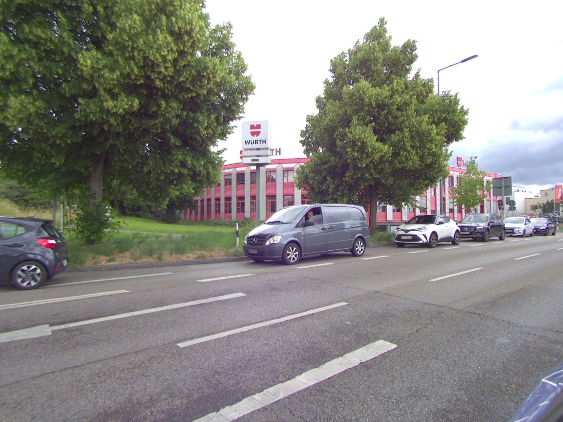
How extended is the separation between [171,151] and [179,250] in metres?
3.19

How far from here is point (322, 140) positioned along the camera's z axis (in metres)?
20.2

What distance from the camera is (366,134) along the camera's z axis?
16166mm

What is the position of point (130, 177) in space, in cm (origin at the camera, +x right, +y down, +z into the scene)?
(-577, -124, 1319)

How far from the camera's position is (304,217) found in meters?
12.4

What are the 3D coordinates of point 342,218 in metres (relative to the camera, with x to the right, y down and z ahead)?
(2.10, 0.26, 11.99)

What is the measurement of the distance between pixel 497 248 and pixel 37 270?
52.8 feet

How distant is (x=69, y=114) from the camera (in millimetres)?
10082

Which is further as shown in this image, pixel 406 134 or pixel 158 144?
pixel 406 134

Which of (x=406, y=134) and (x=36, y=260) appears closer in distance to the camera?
(x=36, y=260)

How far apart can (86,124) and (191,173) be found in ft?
12.0

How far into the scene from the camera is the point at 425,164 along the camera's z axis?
1799cm

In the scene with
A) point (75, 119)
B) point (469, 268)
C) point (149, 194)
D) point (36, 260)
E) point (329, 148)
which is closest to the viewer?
point (36, 260)

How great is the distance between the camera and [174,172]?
468 inches

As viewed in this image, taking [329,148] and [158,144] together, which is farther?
[329,148]

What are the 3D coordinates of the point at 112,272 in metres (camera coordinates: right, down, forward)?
(-4.50, 1.58, 9.19)

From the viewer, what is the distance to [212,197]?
46.3 m

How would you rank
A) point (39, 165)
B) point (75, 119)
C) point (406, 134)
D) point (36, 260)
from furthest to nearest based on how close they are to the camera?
point (406, 134), point (39, 165), point (75, 119), point (36, 260)

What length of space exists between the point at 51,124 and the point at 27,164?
2.14 meters

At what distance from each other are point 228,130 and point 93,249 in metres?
5.77

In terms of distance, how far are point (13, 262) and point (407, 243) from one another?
16450mm

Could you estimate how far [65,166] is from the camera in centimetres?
1110

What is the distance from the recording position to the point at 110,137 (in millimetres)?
9933
